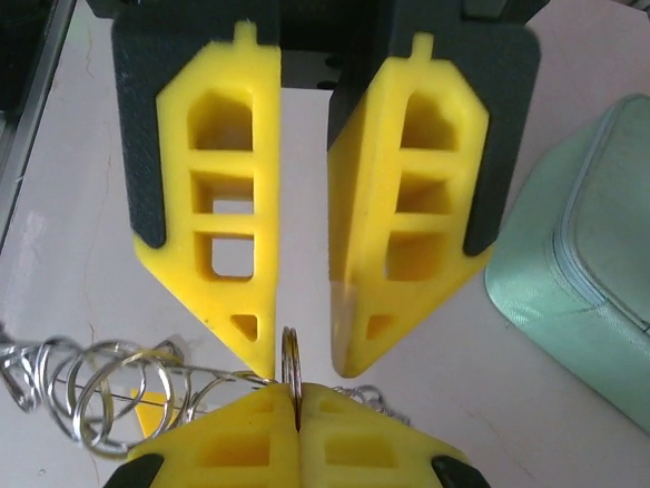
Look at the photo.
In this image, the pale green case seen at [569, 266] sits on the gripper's right.
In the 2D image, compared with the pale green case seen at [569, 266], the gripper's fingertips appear lower.
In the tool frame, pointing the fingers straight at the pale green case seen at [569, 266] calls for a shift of 7.6 inches to the right and 3.0 inches down.
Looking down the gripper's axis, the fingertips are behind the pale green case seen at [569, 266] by 7.9 inches.
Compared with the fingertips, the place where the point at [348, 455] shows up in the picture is lower.
